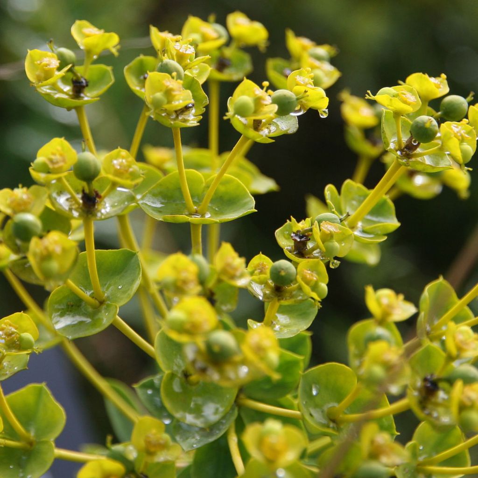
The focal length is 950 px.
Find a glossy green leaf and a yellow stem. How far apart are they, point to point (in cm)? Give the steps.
Glossy green leaf: pixel (217, 207), depth: about 14.3 cm
Yellow stem: pixel (144, 267), depth: about 14.9 cm
Gap across the image: about 1.5 cm
Depth gap = 14.9 - 14.3 = 0.6 cm
Straight-line distance = sqrt(gap across the image^2 + depth gap^2) = sqrt(1.5^2 + 0.6^2) = 1.6 cm
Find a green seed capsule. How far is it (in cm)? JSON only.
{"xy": [221, 345], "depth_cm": 10.8}
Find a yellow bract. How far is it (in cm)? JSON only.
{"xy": [94, 38], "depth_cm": 14.3}
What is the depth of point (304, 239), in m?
0.135
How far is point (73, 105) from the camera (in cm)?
14.2
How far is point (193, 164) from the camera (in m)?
0.168
